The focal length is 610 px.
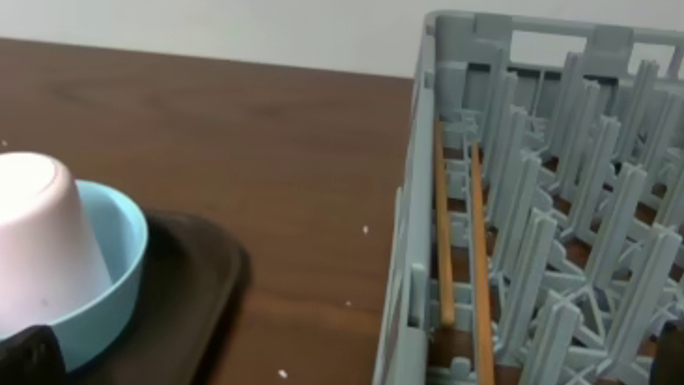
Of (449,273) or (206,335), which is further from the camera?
(449,273)

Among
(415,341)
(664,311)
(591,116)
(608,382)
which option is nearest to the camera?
(415,341)

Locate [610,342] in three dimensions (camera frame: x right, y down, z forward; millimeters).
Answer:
(132, 73, 301)

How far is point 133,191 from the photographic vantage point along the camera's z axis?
422mm

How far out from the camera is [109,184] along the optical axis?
1.409ft

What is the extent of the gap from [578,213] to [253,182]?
224mm

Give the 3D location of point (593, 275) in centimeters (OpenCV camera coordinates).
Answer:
(14.2, 4.7, 34.5)

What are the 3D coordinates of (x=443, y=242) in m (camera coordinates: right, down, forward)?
(0.060, 0.028, 0.358)

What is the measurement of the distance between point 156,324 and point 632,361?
0.781 feet

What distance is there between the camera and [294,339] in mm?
321

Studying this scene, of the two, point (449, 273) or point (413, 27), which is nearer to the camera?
point (449, 273)

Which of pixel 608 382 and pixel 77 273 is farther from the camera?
pixel 608 382

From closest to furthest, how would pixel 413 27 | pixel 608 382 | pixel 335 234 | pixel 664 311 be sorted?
pixel 608 382, pixel 664 311, pixel 335 234, pixel 413 27

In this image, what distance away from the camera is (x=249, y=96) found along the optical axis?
557mm

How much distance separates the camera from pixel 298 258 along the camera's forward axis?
0.373 metres

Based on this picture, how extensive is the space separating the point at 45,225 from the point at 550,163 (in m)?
0.369

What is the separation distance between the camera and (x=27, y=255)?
0.840 ft

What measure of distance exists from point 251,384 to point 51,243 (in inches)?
4.42

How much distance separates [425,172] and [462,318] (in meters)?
0.090

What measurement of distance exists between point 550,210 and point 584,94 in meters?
0.110

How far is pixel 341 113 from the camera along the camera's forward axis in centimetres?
53.7

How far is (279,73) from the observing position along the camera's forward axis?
60.6 centimetres

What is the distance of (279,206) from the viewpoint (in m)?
0.419
